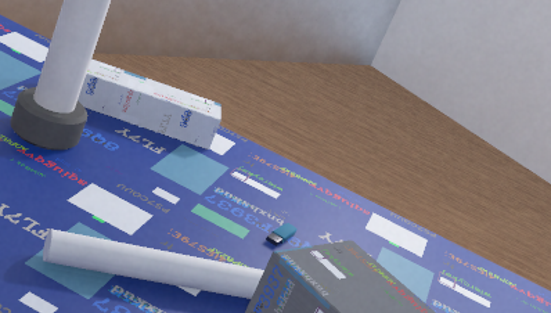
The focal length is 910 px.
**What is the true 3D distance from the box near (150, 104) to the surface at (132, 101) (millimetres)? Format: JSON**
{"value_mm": 19}

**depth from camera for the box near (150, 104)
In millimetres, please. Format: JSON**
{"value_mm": 963}

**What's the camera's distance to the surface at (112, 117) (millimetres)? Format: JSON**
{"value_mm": 967}

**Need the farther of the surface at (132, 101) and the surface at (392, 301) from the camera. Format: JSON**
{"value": "surface at (132, 101)"}

